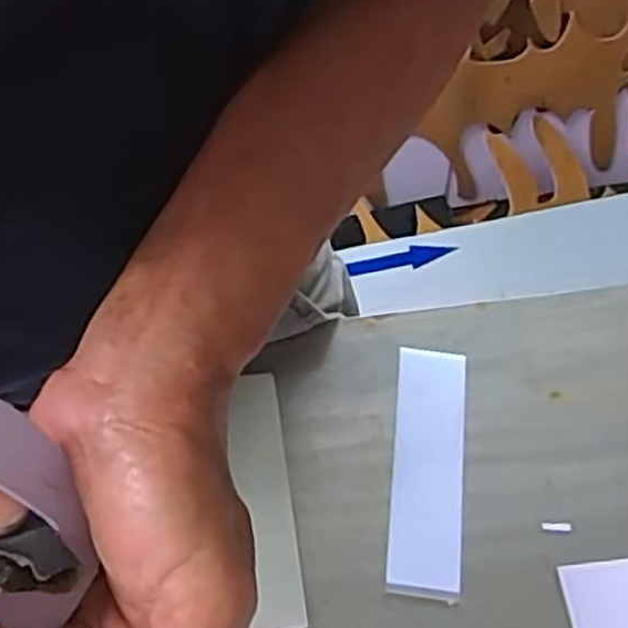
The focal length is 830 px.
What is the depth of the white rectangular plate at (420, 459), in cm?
45.9
